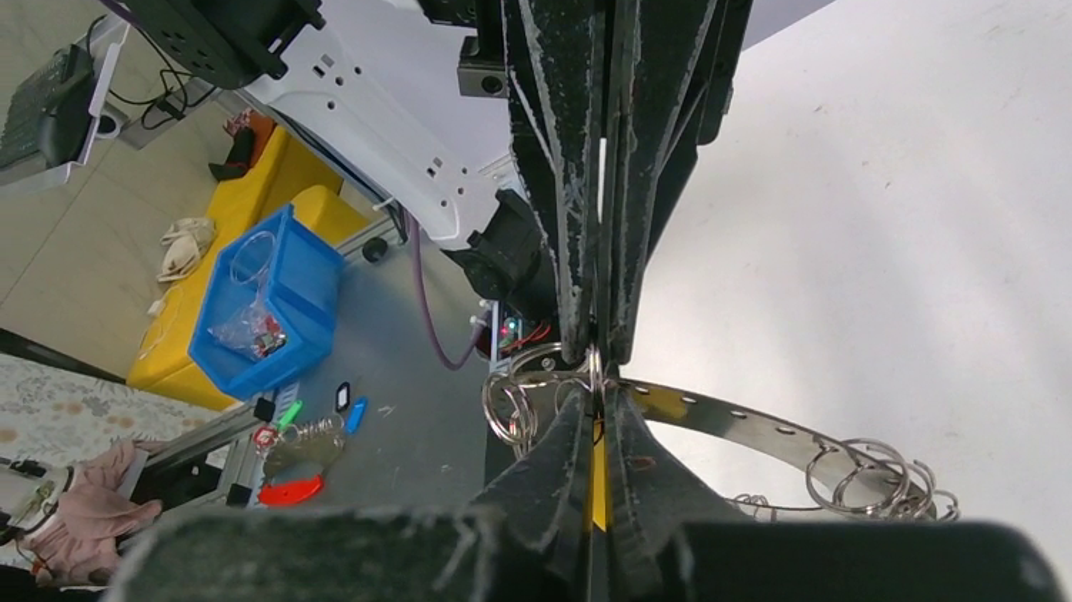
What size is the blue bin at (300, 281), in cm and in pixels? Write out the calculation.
True size ~ 24.8 cm
Edges: (204, 371), (332, 247)
Size in pixels = sqrt((332 - 204)**2 + (371 - 247)**2) = 178 px
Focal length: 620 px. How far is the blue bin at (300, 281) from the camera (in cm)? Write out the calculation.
Distance = focal length * true size / size in pixels = 620 * 24.8 / 178 = 86.4 cm
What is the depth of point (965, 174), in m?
0.490
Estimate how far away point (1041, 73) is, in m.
0.503
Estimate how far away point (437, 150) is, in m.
0.516
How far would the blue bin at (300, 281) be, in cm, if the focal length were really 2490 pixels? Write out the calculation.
Distance = focal length * true size / size in pixels = 2490 * 24.8 / 178 = 346.9 cm
